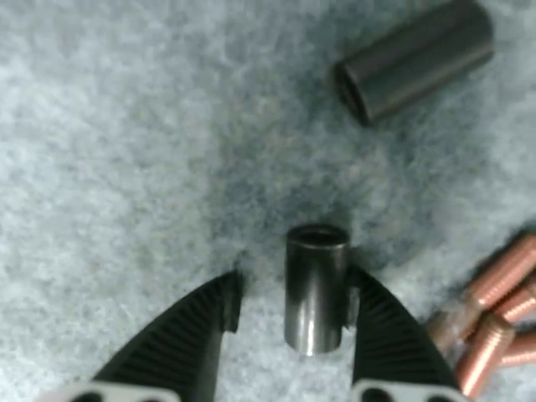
camera-to-upright sleeve distance	4 inches.
